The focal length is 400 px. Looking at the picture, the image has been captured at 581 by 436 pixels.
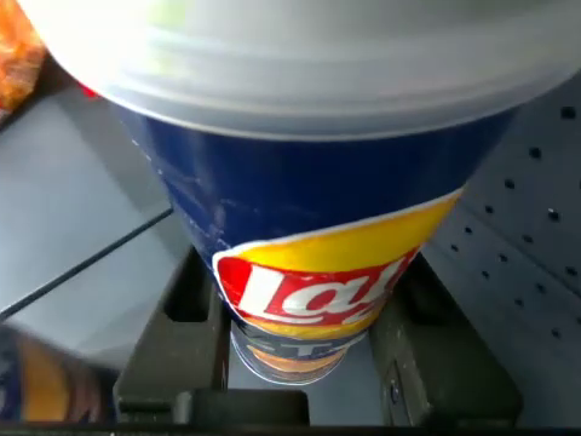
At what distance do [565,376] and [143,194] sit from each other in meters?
0.306

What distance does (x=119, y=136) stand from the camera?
0.340m

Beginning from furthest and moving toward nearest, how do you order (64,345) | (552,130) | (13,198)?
(13,198) → (64,345) → (552,130)

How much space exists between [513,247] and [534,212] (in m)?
0.030

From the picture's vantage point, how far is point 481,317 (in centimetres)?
26.3

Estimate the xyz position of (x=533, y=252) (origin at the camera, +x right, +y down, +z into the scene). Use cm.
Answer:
(13.5, 1.9, 23.2)

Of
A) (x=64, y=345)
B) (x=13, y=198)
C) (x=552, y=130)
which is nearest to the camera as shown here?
(x=552, y=130)

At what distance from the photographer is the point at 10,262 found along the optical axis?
269mm

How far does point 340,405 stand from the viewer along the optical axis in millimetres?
229

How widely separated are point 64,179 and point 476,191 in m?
0.301

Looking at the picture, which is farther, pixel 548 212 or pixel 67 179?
pixel 67 179

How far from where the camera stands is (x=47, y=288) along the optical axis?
10.24 inches

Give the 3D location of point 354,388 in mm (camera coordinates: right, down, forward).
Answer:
(37, 99, 235)

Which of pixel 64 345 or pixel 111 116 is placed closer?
pixel 64 345

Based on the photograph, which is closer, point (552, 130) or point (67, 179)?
point (552, 130)

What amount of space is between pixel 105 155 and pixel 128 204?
59 mm

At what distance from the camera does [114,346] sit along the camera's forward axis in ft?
0.788

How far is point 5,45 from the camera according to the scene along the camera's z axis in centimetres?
29.6

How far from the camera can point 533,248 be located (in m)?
0.231

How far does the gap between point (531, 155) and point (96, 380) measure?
250 mm

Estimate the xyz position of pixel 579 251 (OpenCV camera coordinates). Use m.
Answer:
(0.145, 0.017, 0.211)

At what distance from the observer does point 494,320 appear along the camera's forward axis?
0.262 metres

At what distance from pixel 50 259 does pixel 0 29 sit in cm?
18.3
